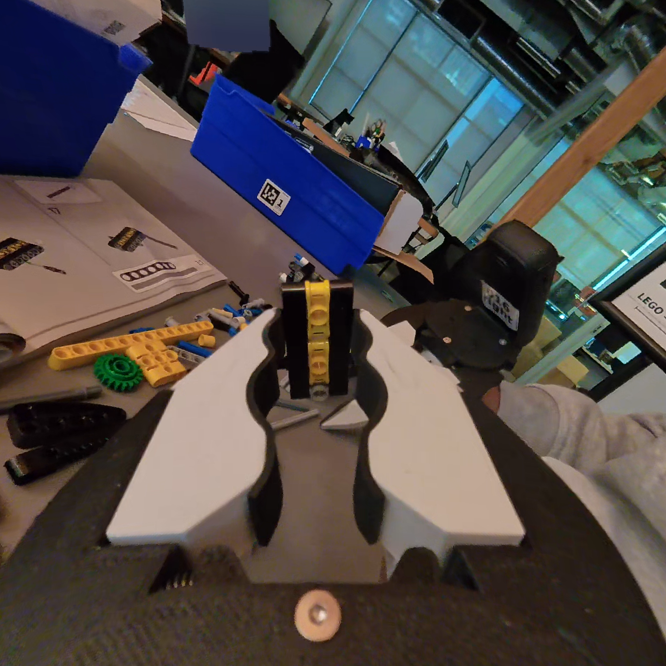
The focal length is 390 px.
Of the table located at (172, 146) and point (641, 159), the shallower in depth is the table located at (172, 146).
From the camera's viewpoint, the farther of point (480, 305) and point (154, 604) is point (480, 305).
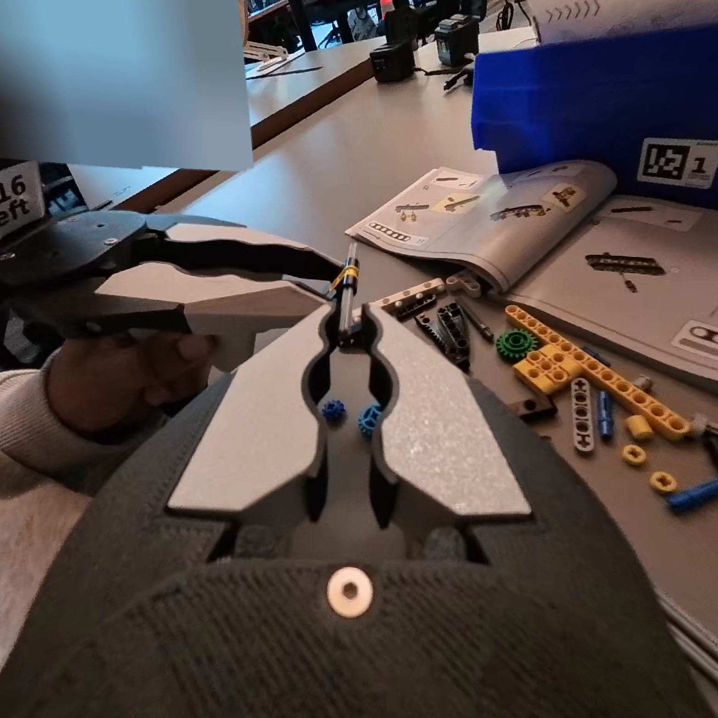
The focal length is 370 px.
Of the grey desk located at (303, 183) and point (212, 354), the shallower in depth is point (212, 354).
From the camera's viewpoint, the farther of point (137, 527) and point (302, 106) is point (302, 106).
